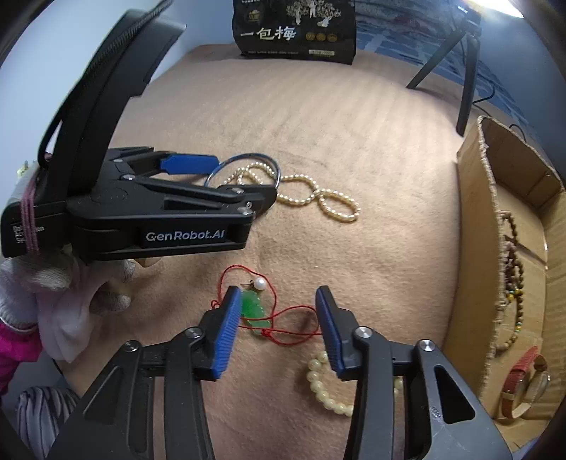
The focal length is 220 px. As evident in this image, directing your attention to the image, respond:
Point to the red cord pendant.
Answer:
(255, 308)

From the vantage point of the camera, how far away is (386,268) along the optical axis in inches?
5.26

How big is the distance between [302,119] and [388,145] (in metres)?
0.095

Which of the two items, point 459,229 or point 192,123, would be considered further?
point 192,123

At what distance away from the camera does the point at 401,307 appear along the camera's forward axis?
12.0 cm

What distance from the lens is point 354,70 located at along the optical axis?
0.270 meters

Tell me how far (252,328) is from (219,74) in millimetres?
411

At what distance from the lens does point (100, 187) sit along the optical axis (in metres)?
0.069

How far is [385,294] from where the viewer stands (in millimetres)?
127

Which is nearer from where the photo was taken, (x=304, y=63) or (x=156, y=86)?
(x=304, y=63)

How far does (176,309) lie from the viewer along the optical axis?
0.141m

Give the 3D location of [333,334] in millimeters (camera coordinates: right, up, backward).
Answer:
(22, -40, -79)

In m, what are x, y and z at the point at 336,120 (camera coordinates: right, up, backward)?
(0.063, 0.125, -0.206)

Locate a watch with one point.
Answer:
[527, 383]

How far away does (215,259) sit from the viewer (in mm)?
154

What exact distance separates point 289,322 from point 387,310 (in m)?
0.064

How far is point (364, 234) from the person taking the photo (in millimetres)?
146

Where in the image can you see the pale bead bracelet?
[321, 386]

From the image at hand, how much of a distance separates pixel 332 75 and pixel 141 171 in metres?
0.300

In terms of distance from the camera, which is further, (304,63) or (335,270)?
(304,63)
